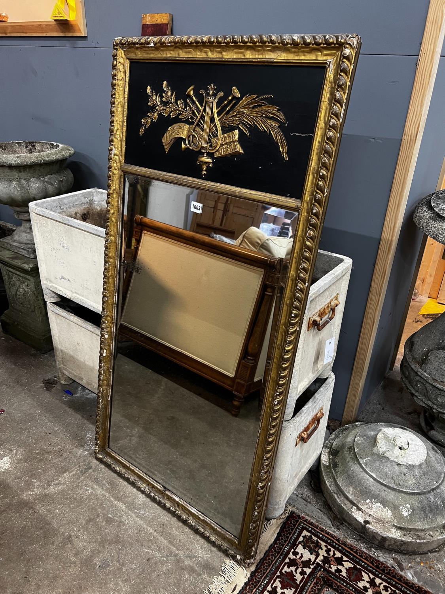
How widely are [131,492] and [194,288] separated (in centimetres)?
94

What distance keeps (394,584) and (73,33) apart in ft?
9.41

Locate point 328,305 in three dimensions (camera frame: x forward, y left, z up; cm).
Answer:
(150, -38, -3)

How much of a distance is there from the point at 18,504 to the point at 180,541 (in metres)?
0.67

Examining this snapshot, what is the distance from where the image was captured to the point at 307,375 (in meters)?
1.54

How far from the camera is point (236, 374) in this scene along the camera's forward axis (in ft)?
4.71

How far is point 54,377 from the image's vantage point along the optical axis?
2.38 metres

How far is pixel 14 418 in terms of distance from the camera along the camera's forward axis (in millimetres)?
2086

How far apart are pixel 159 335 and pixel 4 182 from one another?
51.0 inches

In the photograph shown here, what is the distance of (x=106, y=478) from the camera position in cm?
182

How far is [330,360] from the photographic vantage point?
166 cm

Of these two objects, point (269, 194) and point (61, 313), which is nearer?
point (269, 194)

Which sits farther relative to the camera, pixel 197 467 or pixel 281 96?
pixel 197 467

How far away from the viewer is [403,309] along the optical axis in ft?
7.92

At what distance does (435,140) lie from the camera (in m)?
1.78

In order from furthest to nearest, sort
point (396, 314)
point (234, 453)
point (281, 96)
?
point (396, 314), point (234, 453), point (281, 96)

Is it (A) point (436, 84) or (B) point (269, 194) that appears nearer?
(B) point (269, 194)

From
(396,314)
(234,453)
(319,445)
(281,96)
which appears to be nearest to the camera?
(281,96)

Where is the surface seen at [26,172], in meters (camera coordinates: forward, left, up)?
(2.19, 1.01, 0.64)

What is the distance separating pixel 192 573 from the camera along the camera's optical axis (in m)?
1.49

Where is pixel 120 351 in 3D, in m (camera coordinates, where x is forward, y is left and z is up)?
(1.72, 0.42, -0.22)

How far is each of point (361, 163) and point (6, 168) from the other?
1.72 meters

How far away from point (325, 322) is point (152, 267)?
26.0 inches
